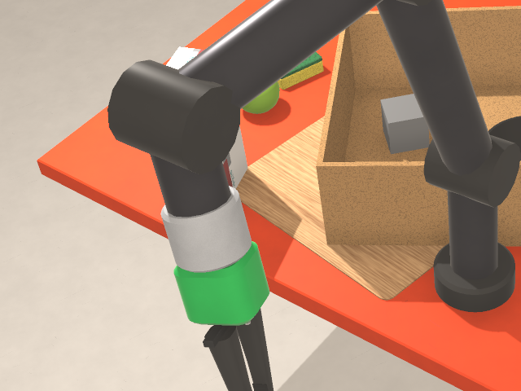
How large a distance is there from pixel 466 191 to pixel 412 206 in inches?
6.01

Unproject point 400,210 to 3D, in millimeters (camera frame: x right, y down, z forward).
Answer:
(155, 17, 1245)

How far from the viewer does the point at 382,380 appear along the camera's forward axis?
6.734 ft

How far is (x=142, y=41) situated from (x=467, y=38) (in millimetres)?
1693

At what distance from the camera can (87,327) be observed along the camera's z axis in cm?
225.4

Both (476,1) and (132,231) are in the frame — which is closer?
(476,1)

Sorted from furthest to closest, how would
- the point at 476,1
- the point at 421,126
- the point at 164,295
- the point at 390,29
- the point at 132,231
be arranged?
the point at 132,231 → the point at 164,295 → the point at 476,1 → the point at 421,126 → the point at 390,29

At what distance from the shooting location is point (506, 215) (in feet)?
4.022

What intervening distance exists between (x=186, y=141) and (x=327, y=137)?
49.7cm

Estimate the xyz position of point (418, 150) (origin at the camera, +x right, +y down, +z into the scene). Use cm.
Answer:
(19.6, -5.6, 139.5)

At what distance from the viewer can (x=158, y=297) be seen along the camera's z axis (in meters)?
2.289

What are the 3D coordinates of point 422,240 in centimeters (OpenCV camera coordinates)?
(18.3, 5.1, 127.1)

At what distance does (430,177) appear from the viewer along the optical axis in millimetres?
1110

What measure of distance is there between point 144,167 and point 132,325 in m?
0.848

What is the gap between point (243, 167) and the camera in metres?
1.407

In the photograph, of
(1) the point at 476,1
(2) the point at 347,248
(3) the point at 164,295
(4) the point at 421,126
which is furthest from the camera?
(3) the point at 164,295

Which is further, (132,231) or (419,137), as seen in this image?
(132,231)

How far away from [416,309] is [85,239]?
135.9 cm

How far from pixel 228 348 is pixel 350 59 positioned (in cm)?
67.4

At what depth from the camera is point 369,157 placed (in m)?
1.398

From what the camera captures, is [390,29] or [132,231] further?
[132,231]

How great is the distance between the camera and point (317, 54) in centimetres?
154.3

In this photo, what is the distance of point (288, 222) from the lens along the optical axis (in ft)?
4.381
